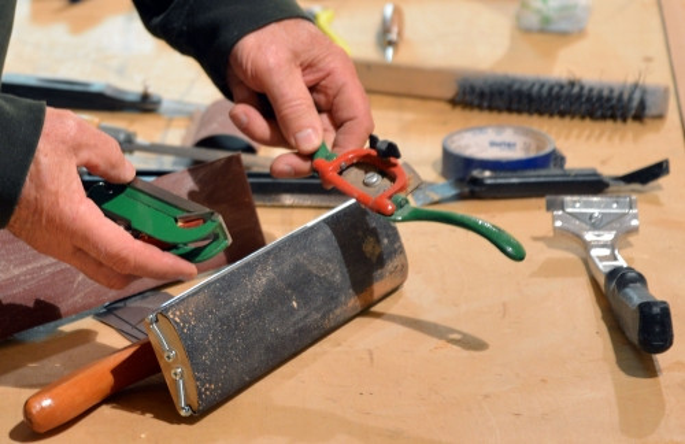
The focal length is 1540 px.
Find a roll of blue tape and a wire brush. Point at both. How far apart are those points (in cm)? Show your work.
Roll of blue tape: at (496, 150), depth ≈ 147.2 cm
Wire brush: at (519, 91), depth ≈ 155.0 cm
Difference in the image plane ≈ 7.0 cm
Depth difference = 155.0 - 147.2 = 7.8 cm
Straight-line distance = √(difference in the image plane² + depth difference²) = √(7.0² + 7.8²) = 10.5 cm
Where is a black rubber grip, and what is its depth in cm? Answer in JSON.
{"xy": [534, 182], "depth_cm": 136.5}
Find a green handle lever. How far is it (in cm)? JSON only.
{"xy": [461, 222], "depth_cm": 112.4}
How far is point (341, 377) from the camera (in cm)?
114.3
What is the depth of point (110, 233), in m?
1.08
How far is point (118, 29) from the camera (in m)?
1.84
